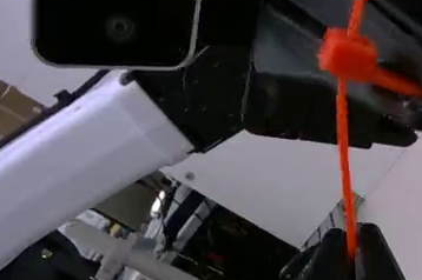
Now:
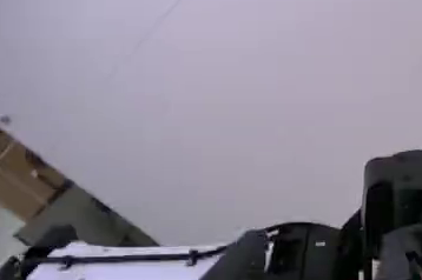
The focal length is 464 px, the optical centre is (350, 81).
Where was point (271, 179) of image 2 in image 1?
hidden
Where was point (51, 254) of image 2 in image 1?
moved
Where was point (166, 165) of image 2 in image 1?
hidden
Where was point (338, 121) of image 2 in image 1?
hidden
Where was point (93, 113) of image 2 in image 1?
hidden
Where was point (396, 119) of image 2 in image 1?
hidden
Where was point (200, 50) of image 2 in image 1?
out of view
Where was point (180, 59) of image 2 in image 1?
out of view
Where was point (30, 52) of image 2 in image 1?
out of view
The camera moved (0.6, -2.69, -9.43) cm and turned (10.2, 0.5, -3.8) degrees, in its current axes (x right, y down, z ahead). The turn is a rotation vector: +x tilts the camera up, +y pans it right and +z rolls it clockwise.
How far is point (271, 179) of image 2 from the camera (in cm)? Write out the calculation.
Same point in image 1: hidden, so can't triangulate
Depth ≈ 88.5 cm
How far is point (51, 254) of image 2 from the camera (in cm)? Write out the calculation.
Same point in image 1: it moved, so can't triangulate
Depth ≈ 35.3 cm
